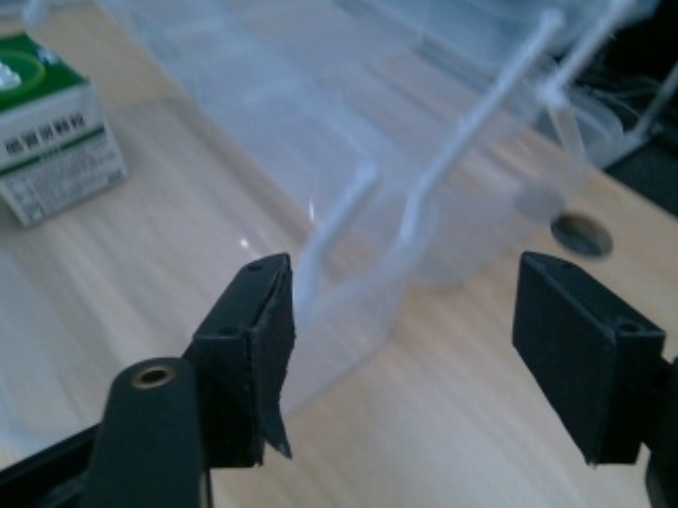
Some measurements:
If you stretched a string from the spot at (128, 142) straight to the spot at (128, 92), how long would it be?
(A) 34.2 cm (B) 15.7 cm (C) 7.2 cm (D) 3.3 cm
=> C
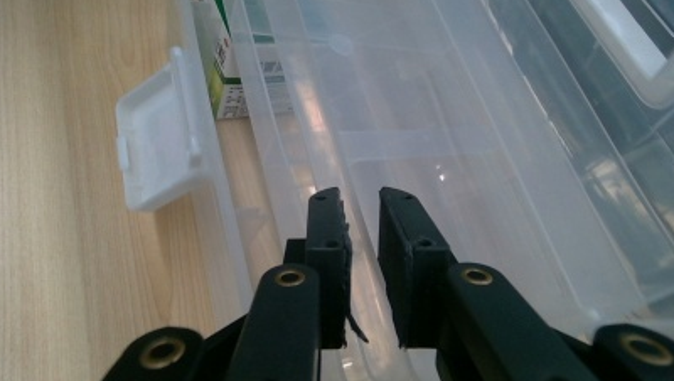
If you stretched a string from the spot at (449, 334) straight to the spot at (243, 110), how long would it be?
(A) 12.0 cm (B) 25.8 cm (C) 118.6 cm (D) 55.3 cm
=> B
